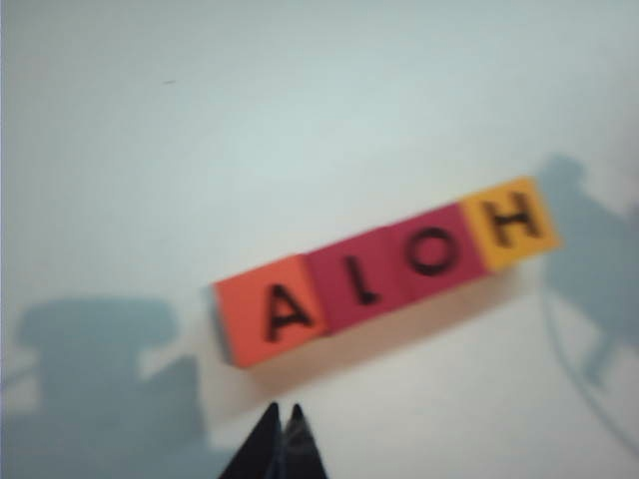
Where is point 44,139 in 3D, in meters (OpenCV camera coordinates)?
(-0.187, -0.067, 0.300)

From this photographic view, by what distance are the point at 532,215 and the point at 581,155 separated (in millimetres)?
112

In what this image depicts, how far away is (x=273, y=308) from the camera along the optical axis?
0.246m

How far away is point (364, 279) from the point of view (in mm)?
254

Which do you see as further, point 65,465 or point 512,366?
point 512,366

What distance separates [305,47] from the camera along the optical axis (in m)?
0.335

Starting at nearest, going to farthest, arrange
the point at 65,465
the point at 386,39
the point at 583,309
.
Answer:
the point at 65,465 → the point at 583,309 → the point at 386,39

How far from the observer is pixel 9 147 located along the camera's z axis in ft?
0.973

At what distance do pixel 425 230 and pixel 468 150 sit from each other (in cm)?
10.3

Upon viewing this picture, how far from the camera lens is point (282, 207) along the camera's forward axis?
0.309 metres

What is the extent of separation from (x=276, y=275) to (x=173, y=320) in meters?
0.083

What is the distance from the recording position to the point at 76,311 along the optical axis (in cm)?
28.0

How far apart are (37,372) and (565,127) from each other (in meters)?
0.397

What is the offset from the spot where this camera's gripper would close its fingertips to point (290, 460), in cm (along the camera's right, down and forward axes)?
(0.3, 0.1, -1.5)

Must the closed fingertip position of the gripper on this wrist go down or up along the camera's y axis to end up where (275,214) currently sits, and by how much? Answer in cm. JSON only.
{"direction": "up", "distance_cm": 5.6}

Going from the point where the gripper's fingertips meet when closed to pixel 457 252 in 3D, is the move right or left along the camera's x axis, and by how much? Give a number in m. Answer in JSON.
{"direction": "right", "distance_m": 0.084}

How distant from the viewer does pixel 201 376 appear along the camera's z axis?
0.281 meters

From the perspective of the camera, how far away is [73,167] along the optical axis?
0.979 ft

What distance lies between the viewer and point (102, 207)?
29.5cm

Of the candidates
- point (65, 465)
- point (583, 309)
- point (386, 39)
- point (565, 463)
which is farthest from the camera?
point (386, 39)

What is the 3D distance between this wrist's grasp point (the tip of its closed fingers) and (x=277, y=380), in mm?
198

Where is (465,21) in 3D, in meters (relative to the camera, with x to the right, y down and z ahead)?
(0.107, -0.171, 0.355)

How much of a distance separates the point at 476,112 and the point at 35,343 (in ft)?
1.097

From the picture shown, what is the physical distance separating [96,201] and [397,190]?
0.202m

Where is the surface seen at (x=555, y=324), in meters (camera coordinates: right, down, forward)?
(0.157, 0.058, 0.314)

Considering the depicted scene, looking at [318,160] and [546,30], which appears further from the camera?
[546,30]
